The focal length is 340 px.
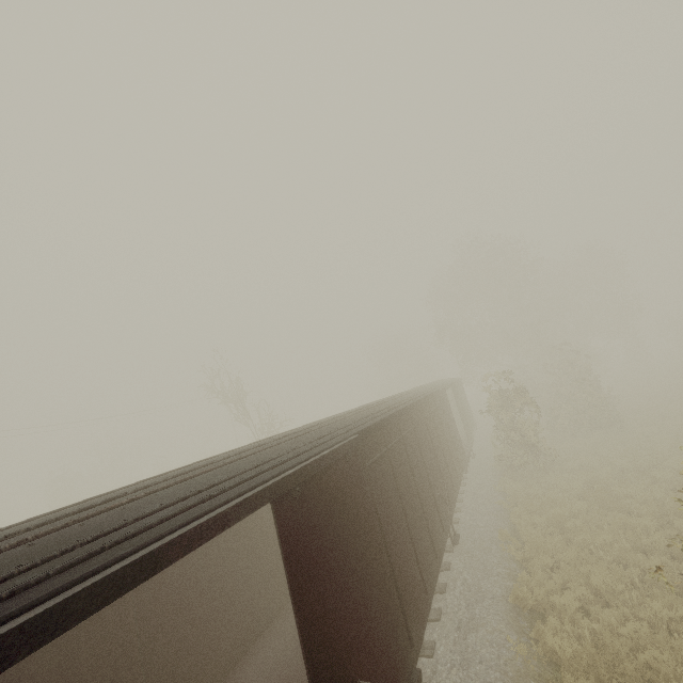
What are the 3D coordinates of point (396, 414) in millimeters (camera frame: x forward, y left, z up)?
(8297, -1335, -1776)

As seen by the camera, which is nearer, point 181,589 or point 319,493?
point 319,493

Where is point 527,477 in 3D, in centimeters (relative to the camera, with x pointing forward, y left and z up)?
(1678, -915, -669)

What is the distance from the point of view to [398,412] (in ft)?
27.9

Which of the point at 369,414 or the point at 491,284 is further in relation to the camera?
the point at 491,284

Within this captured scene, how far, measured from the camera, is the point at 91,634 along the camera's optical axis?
4586 millimetres

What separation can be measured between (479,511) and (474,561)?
12.1ft

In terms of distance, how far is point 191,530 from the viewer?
2479 millimetres

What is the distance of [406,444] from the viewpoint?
8.43 meters

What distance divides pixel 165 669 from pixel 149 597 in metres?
1.08

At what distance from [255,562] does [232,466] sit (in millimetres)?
4557

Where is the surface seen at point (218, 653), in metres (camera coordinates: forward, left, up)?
(6.04, 2.18, -5.52)

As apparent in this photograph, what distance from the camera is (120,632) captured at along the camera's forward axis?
4879 mm

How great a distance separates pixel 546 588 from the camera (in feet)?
27.6

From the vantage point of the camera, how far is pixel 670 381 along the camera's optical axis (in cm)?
2983

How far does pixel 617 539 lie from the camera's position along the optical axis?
979cm

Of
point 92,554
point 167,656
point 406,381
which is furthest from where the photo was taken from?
point 406,381

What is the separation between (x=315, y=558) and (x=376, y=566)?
1.72 meters

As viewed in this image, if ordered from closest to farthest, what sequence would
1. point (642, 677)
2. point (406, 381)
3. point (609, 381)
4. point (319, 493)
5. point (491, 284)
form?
point (319, 493)
point (642, 677)
point (491, 284)
point (609, 381)
point (406, 381)

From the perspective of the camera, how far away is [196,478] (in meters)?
3.84

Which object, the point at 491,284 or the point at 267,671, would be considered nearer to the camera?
the point at 267,671

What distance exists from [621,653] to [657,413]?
2131 centimetres

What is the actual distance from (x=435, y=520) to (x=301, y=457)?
606 centimetres
